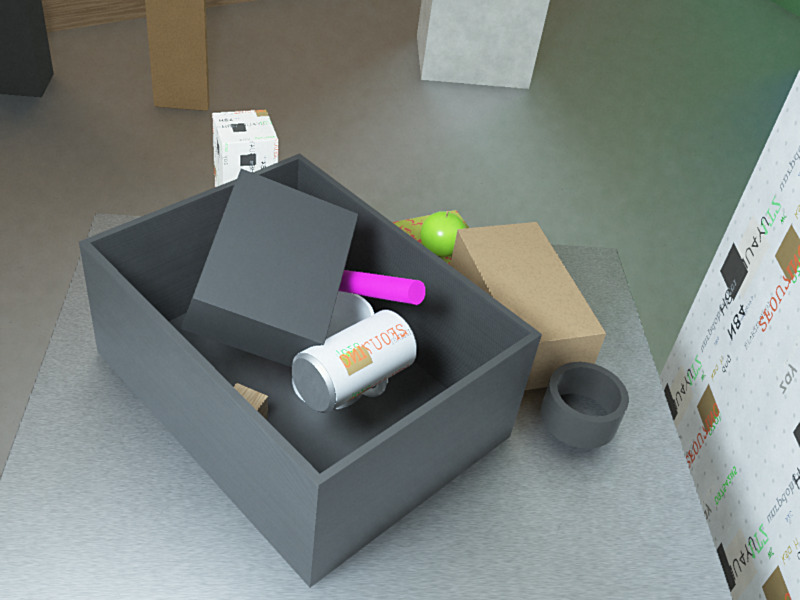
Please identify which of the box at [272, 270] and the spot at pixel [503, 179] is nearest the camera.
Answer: The box at [272, 270].
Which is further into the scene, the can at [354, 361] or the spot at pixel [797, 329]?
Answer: The spot at pixel [797, 329].
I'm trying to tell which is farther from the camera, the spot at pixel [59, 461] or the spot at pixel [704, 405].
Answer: The spot at pixel [704, 405].
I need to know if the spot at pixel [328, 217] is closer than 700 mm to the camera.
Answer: No.
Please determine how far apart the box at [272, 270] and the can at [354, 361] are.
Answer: 125 mm.
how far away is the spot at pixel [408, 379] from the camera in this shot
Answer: 1081 mm.
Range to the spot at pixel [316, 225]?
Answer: 945 mm.
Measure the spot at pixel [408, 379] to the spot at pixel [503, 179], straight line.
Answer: 1802 mm.
